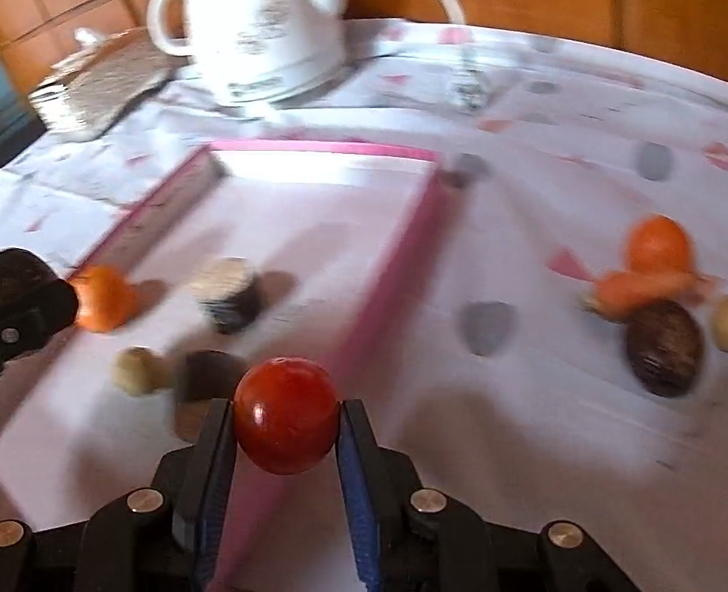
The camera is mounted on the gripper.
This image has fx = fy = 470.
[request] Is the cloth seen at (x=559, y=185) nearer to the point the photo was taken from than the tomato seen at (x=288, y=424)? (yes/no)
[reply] No
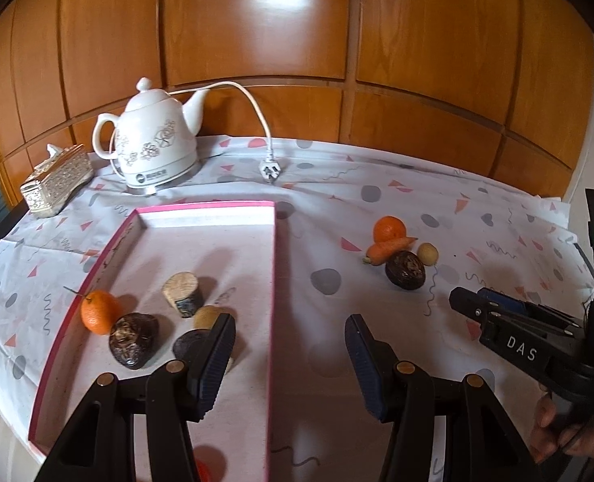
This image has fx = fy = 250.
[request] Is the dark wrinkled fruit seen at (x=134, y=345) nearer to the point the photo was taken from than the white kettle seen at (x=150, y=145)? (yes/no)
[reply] Yes
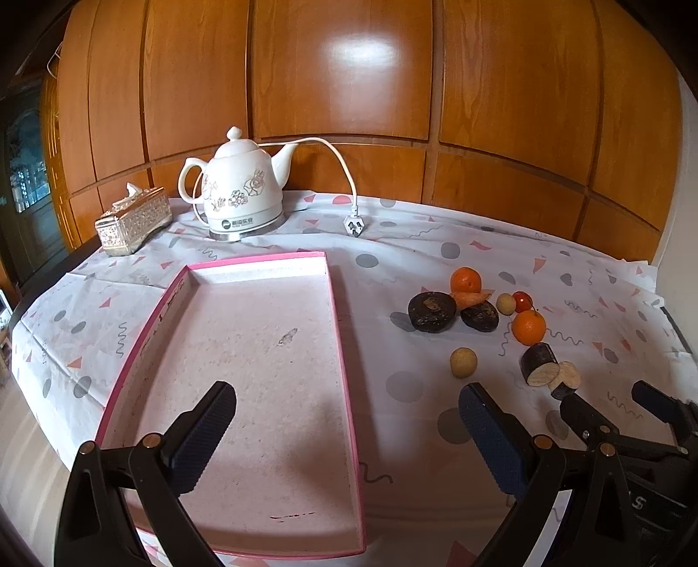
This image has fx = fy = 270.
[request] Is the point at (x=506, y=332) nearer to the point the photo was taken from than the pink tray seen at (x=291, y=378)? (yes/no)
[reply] No
